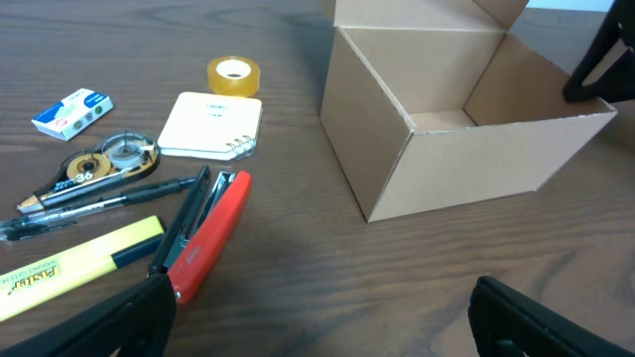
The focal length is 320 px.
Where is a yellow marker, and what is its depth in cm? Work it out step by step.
Pixel: (38, 282)
Endpoints: (69, 248), (85, 282)
Span in pixels = sqrt((85 - 69)^2 + (282 - 248)^2) = 38 px
Real span: about 2.3 cm
Distance = focal length * real span / span in pixels = 320 * 2.3 / 38 = 19.4 cm
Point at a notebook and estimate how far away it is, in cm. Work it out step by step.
Pixel: (210, 129)
Endpoints: (166, 122), (257, 130)
Span in pixels = sqrt((257 - 166)^2 + (130 - 122)^2) = 91 px
Real span: about 8.0 cm
Distance = focal length * real span / span in pixels = 320 * 8.0 / 91 = 28.1 cm
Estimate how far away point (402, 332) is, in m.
0.213
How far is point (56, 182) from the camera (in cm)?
23.1
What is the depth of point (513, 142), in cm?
22.5
